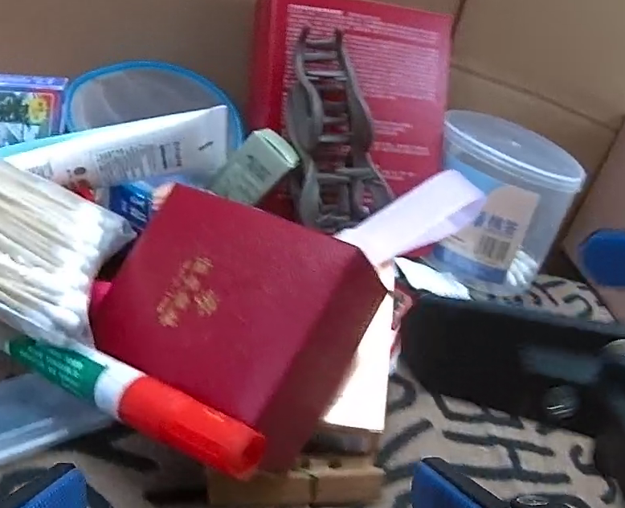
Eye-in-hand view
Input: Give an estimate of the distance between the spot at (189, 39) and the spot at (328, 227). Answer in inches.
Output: 5.5 inches
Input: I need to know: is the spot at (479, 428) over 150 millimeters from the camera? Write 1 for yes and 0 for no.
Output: 1
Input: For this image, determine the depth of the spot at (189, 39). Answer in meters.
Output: 0.318 meters
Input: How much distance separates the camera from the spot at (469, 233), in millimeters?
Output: 329 millimeters
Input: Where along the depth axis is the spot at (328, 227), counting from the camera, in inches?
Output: 10.6 inches
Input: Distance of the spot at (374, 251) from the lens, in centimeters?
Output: 22.5 centimeters
